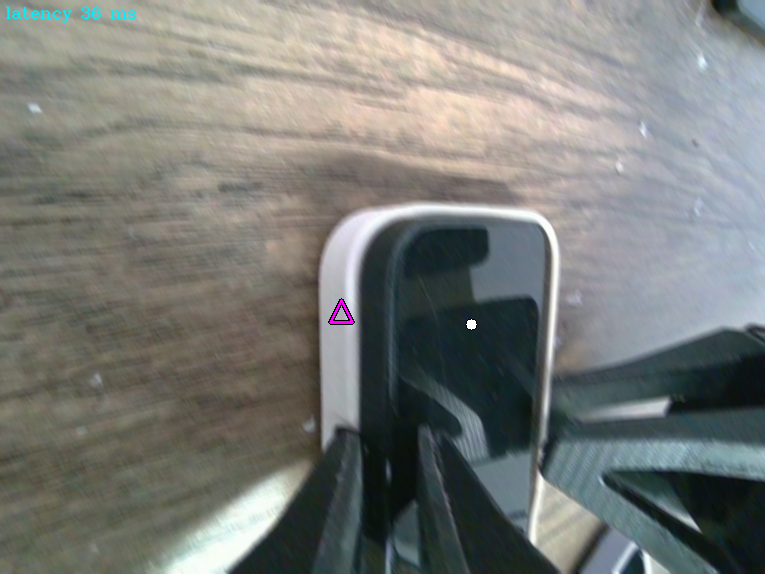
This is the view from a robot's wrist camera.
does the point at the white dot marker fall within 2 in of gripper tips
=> yes
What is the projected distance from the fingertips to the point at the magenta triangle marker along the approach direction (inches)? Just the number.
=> 0.3
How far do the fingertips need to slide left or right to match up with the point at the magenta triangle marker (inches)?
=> left 0.4
